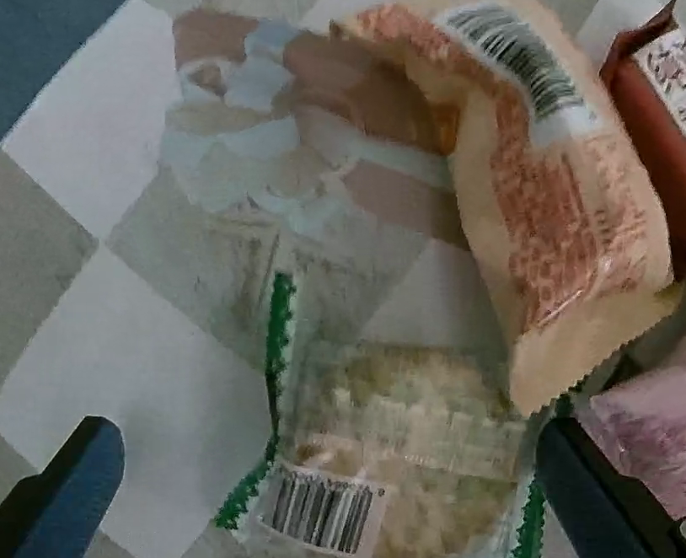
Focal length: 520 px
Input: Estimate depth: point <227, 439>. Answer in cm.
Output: 12
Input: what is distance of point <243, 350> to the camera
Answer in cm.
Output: 12
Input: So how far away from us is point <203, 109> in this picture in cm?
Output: 13
